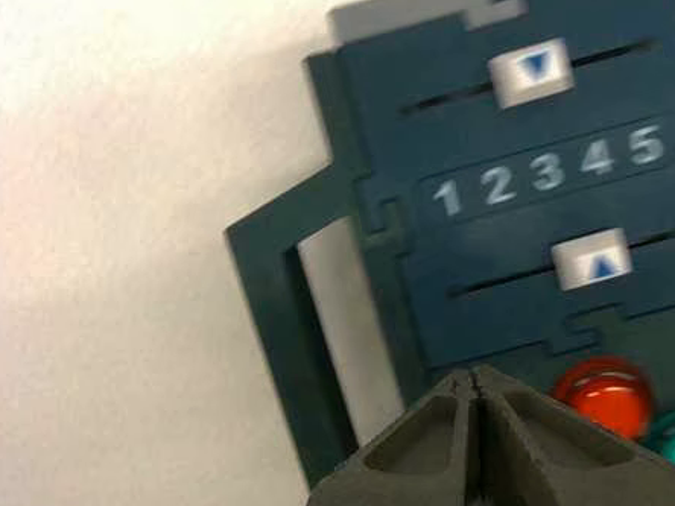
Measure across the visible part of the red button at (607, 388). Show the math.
Physical size ≈ 2.8 cm
Opposite edges: (571, 369), (651, 413)
Size in pixels = √((651 - 571)² + (413 - 369)²) = 91 px
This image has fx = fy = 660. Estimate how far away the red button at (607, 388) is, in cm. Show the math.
Distance from the camera = focal length · physical size / size in pixels = 660 · 2.8 / 91 = 20.3 cm
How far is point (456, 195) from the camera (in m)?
0.20
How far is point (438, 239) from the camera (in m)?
0.20
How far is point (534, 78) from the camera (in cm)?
19.0
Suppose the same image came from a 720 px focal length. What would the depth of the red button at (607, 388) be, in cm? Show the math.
Distance from the camera = focal length · physical size / size in pixels = 720 · 2.8 / 91 = 22.2 cm
